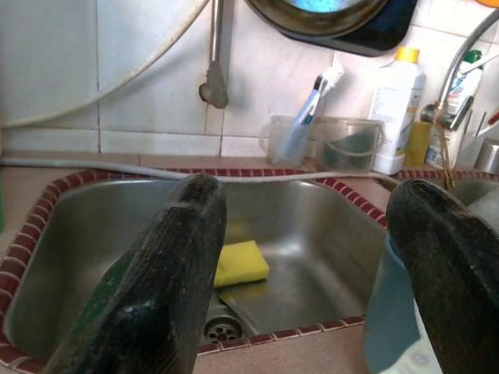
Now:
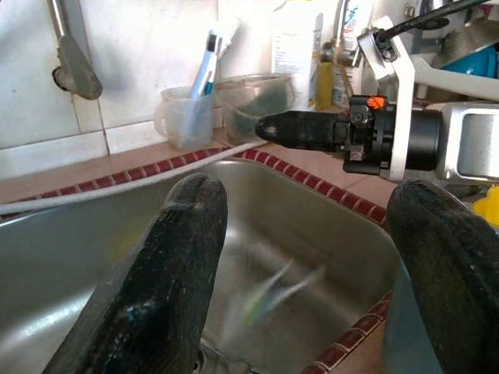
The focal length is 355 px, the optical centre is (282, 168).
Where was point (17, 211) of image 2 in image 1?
[149, 174]
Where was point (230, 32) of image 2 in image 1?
[335, 77]
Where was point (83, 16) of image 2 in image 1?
[230, 51]
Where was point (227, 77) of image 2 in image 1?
[328, 116]
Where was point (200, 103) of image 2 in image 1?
[299, 131]
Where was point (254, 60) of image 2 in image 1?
[355, 107]
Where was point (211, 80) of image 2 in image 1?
[312, 113]
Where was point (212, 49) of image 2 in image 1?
[317, 88]
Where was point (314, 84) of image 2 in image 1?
[406, 136]
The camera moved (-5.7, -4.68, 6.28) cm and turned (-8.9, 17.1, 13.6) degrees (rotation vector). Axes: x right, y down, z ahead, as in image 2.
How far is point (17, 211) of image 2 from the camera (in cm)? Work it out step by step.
In image 1: (149, 174)
Lens distortion: small
Without the rotation = (149, 174) rotated by (8.9, -17.1, -13.6) degrees = (8, 166)
Shift in y = 166 − 211 = -45 px
Pixels from centre = 166 − 168 = -2 px
Depth = (focal length × move down − pixels from centre × move ahead) ÷ shift = (355 × (-4.68) − (-2) × 6.28) ÷ (-45) = (-1661.4 − (-12.56)) ÷ (-45) = -1648.84 ÷ (-45) = 36.6 cm
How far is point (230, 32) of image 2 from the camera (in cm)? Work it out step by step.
In image 1: (335, 77)
Lens distortion: small
Without the rotation = (335, 77) rotated by (8.9, -17.1, -13.6) degrees = (198, 16)
Shift in x = 198 − 230 = -32 px
Pixels from centre = 198 − 282 = -84 px
Depth = (focal length × move right − pixels from centre × move ahead) ÷ shift = (355 × (-5.7) − (-84) × 6.28) ÷ (-32) = (-2023.5 − (-527.52)) ÷ (-32) = -1495.98 ÷ (-32) = 46.7 cm
